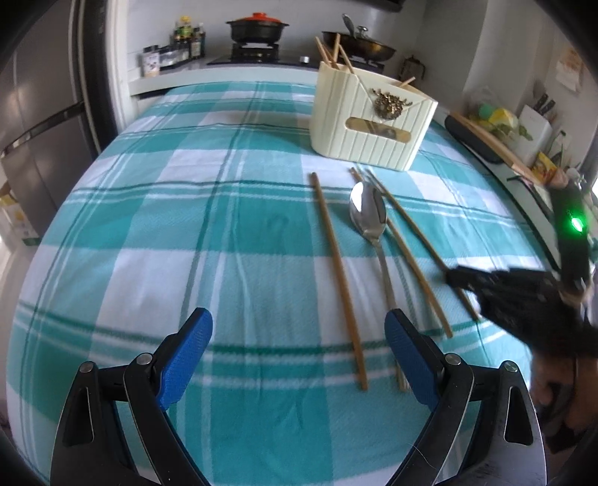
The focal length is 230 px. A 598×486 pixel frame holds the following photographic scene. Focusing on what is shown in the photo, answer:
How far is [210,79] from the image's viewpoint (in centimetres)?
52.3

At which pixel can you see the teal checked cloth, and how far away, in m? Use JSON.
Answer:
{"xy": [224, 224], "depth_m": 0.204}

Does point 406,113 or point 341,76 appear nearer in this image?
point 341,76

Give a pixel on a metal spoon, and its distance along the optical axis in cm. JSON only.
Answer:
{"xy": [368, 216], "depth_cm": 22.0}

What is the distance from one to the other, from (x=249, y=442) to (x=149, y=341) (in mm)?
95

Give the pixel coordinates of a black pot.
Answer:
(257, 28)

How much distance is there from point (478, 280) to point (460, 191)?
256mm

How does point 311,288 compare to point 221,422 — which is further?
point 311,288

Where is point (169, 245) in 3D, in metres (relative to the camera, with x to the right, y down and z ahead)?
(-0.111, -0.002, 0.181)

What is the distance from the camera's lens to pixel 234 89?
1.644 feet

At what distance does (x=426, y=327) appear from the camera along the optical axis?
0.163 metres

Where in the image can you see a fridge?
(41, 111)

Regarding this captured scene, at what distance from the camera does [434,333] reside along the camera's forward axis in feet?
0.524

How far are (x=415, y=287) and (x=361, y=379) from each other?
98 millimetres

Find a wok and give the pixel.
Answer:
[358, 42]

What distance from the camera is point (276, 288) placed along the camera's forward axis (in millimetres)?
172

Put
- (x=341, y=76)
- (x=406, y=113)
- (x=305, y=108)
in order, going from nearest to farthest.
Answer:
(x=341, y=76), (x=406, y=113), (x=305, y=108)

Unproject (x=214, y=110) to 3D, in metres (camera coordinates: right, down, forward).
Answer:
(-0.168, -0.276, 0.387)

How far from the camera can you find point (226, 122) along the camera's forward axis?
0.348 meters

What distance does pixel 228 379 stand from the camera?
12.4 centimetres

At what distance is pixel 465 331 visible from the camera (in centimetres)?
16.3

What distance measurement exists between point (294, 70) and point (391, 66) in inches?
32.58

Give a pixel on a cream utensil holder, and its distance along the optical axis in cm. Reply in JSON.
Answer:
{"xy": [369, 119], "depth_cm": 25.5}
